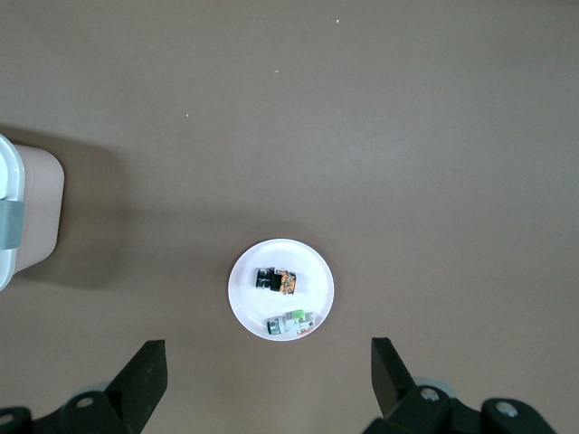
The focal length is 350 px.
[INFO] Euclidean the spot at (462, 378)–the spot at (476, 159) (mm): 404
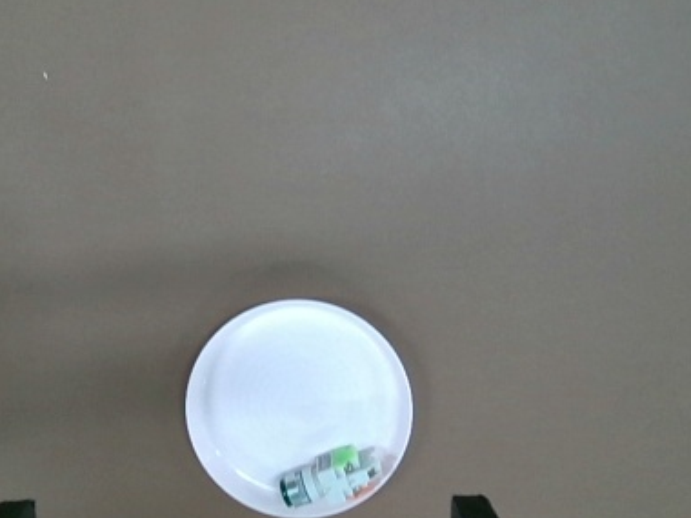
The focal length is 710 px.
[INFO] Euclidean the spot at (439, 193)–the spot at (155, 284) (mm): 243
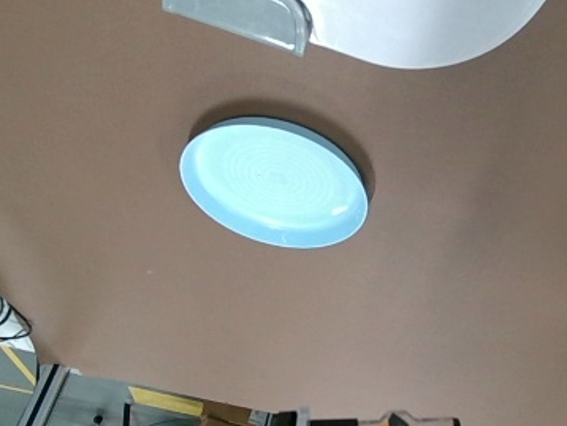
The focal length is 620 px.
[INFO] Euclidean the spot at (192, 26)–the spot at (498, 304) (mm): 469
